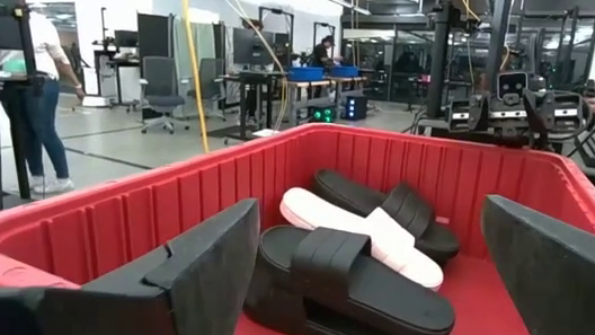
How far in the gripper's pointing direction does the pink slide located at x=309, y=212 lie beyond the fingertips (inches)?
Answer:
13.8 in
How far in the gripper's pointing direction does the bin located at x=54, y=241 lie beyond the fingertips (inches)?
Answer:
5.5 in
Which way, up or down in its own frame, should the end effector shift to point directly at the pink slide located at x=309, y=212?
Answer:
down
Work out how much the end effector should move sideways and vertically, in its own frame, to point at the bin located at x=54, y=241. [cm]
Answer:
22.9 cm left, 11.1 cm down
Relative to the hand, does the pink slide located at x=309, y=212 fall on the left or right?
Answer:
left
